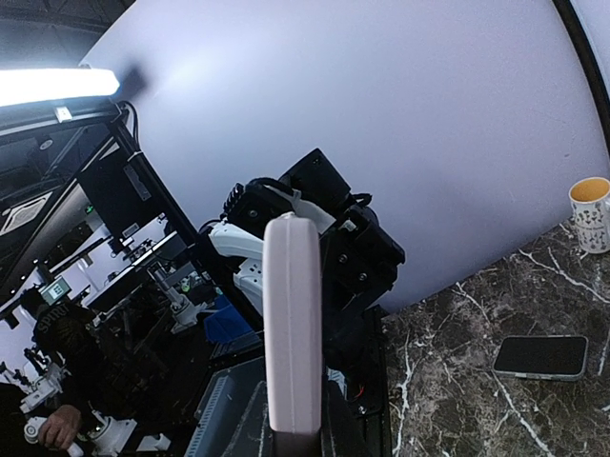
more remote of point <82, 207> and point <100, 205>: point <82, 207>
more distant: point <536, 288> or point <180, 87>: point <180, 87>
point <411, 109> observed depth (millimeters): 589
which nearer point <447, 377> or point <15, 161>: point <447, 377>
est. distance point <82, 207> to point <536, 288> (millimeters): 5659
